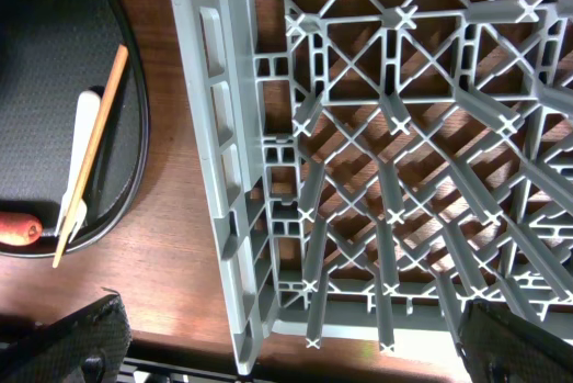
Q1. If the image were cropped to keep only x >= width / 2, would the carrot be cut out? Answer in JSON.
A1. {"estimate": "yes"}

Q2. Should someone behind the camera, looking the same way, grab the shallow black tray at pixel (36, 37) with their right or left hand if they want to reach across their body? Answer in JSON.
A2. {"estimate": "right"}

Q3. If one arm comes in from the left edge of the photo and another from the right, which arm is farther from the shallow black tray at pixel (36, 37), left or right? Answer in JSON.
A3. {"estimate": "right"}

